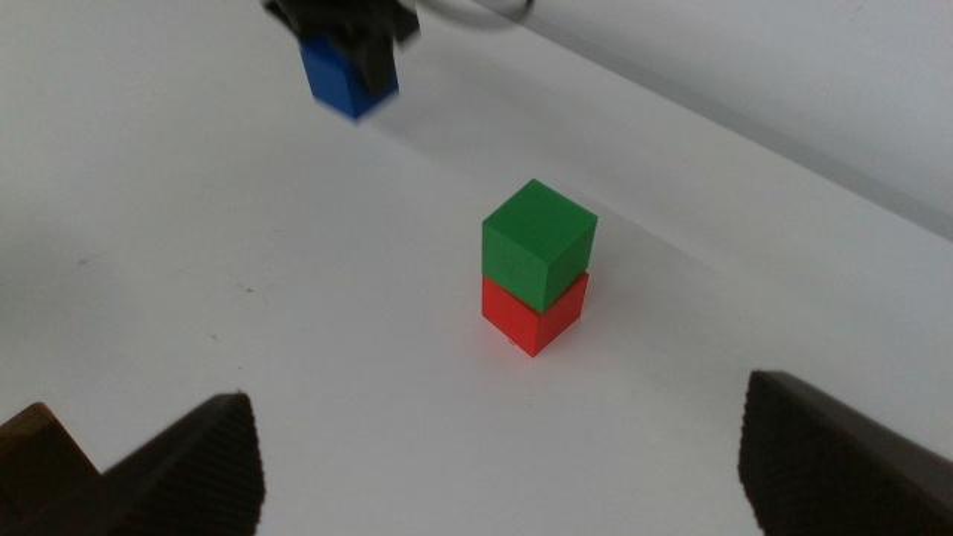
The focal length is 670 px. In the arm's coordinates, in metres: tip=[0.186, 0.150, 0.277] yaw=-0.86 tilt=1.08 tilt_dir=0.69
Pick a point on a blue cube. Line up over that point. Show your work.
Blue cube: pixel (346, 75)
Where the gripper would land: below the picture
Offset right in the picture: about -0.099 m
Offset up in the picture: about 0.390 m
Picture right, in the arm's axes = (cos(yaw), sin(yaw)) = (cos(-0.86), sin(-0.86)) = (0.652, -0.758)
Picture up, in the arm's axes = (-sin(yaw), cos(yaw)) = (0.758, 0.652)
Move = offset right * picture right + offset up * picture up = -0.099 * (0.652, -0.758) + 0.390 * (0.758, 0.652) = (0.231, 0.329) m
New position = tip + move = (0.186, 0.150) + (0.231, 0.329) = (0.417, 0.479) m
Distance to move = sqrt(0.231^2 + 0.329^2) = 0.402 m
Lined up before moving (within 0.02 m)? 0.402 >= 0.02, so no
